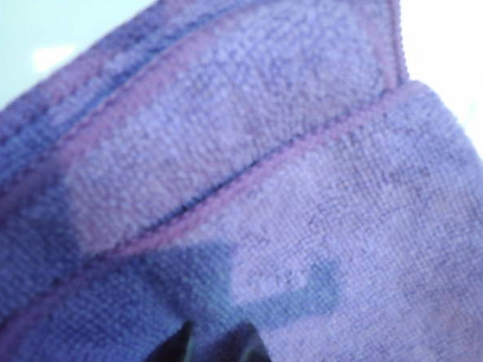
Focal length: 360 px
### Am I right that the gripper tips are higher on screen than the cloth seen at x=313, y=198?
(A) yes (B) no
B

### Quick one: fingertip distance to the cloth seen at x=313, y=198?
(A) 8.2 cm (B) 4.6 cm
B

